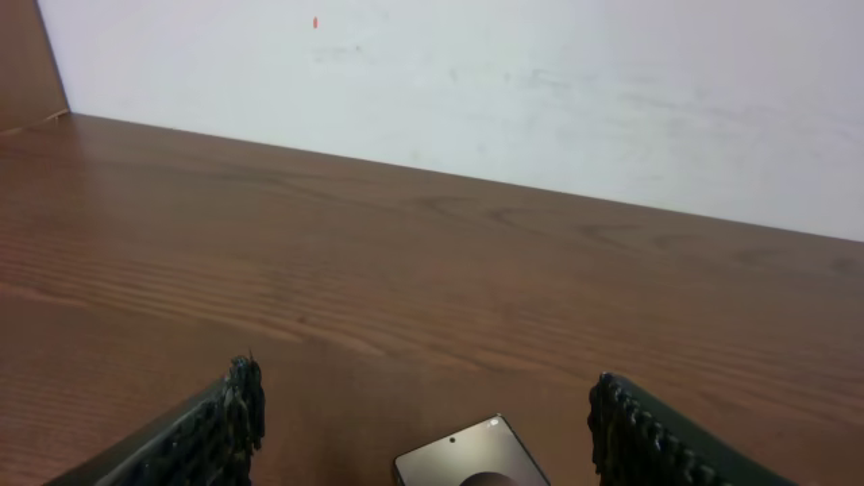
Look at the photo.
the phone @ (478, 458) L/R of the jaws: right
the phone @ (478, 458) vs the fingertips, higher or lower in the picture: lower
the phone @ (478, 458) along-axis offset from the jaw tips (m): 0.101
